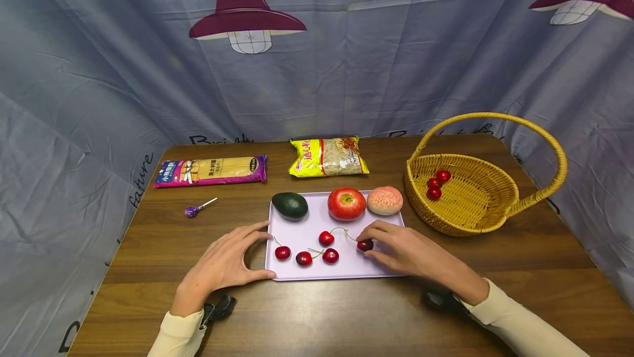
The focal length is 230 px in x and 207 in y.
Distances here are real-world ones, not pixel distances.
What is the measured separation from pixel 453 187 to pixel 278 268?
0.466 m

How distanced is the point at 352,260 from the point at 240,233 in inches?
9.42

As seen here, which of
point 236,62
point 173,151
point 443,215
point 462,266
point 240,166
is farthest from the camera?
point 173,151

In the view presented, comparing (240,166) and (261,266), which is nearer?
(261,266)

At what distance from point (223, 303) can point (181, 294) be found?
0.256ft

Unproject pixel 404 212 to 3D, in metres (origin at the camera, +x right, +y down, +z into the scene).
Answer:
(0.217, 0.086, 0.542)

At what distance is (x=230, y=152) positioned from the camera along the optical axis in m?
0.673

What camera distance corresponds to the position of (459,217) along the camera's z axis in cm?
53.2

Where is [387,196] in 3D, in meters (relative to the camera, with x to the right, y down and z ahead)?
(0.163, 0.043, 0.498)

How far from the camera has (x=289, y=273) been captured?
47.1 centimetres

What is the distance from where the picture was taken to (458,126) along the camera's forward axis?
26.74 inches

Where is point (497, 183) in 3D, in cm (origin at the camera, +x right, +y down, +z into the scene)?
(43.4, 1.2, 54.3)

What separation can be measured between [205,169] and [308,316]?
17.97 inches

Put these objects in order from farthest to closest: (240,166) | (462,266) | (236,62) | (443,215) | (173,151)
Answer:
1. (173,151)
2. (240,166)
3. (443,215)
4. (236,62)
5. (462,266)

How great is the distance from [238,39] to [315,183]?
1.256 feet

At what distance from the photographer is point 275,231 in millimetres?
527

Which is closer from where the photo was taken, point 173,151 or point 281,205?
point 281,205

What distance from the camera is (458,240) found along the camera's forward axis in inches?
20.11

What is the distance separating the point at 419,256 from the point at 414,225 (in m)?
0.170

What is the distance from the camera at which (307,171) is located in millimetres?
597

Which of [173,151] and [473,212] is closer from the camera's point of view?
[473,212]

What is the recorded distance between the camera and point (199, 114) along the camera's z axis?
603 mm

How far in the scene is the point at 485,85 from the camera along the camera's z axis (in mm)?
581
